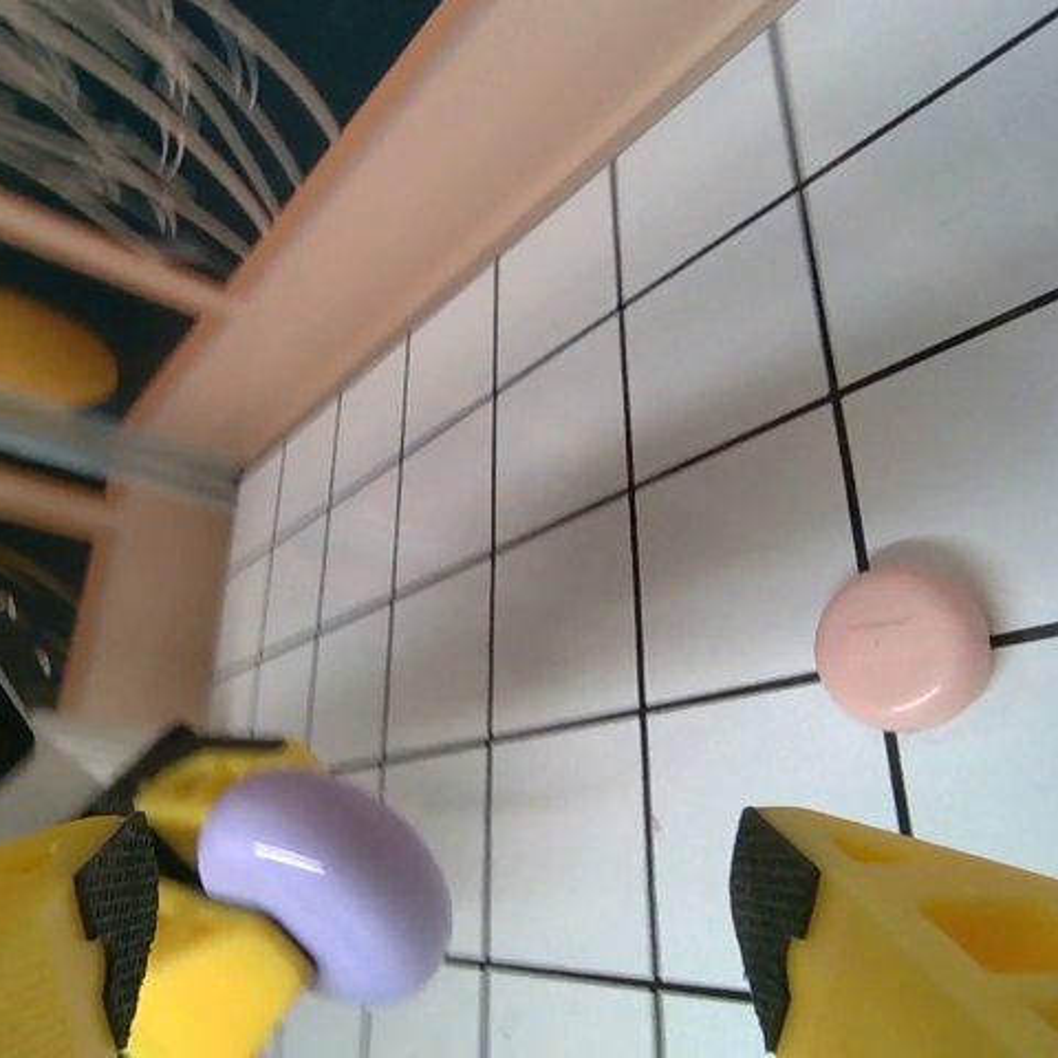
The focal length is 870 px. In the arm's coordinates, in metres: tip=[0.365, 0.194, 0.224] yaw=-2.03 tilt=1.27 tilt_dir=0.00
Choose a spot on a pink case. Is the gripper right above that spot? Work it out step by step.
Pink case: at (904, 646)
Spot straight below the gripper: right of the image
Error right in the image ≈ -0.034 m
Error up in the image ≈ 0.086 m
Image right, in the arm's axes = (cos(yaw), sin(yaw)) = (cos(-2.03), sin(-2.03)) = (-0.443, -0.896)
Image up, in the arm's axes = (-sin(yaw), cos(yaw)) = (0.896, -0.443)
Move = error right × image right + error up × image up = -0.034 × (-0.443, -0.896) + 0.086 × (0.896, -0.443) = (0.092, -0.008) m
Goal = tip + move = (0.365, 0.194) + (0.092, -0.008) = (0.457, 0.186) m
Distance to move = √(0.092² + (-0.008)²) = 0.092 m
Lined up (within 0.02 m)? 0.092 ≥ 0.02, so no
